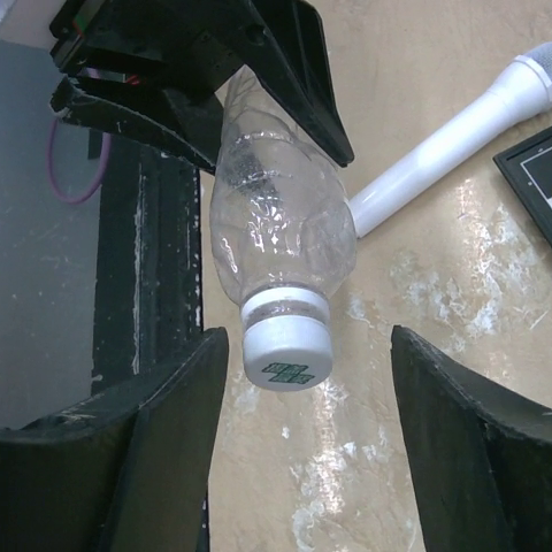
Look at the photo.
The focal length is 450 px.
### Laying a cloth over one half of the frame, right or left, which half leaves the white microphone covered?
right

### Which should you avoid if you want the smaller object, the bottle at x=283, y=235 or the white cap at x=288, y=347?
the bottle

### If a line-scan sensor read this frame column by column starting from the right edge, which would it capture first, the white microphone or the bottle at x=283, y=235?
the white microphone

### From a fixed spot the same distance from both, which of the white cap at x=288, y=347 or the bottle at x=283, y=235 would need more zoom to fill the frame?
the white cap

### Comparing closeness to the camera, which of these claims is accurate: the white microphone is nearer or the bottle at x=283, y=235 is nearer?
the bottle is nearer

